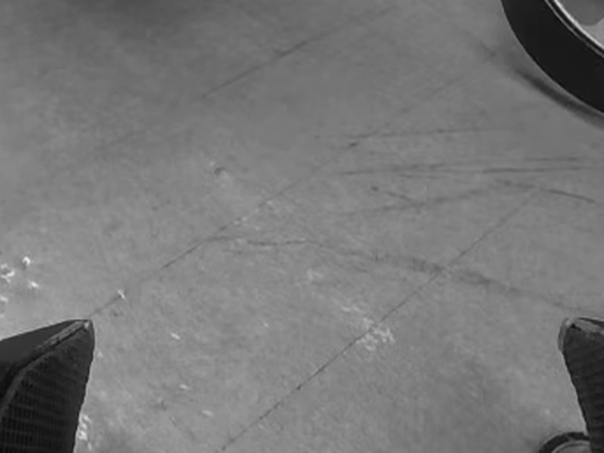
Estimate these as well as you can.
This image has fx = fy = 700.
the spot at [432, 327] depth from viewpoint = 13.7 centimetres
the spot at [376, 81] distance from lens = 18.6 centimetres
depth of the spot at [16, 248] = 14.0 centimetres
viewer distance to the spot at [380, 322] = 13.7 centimetres
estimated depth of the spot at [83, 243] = 14.3 centimetres
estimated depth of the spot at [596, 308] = 14.4 centimetres
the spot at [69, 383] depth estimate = 9.2 centimetres
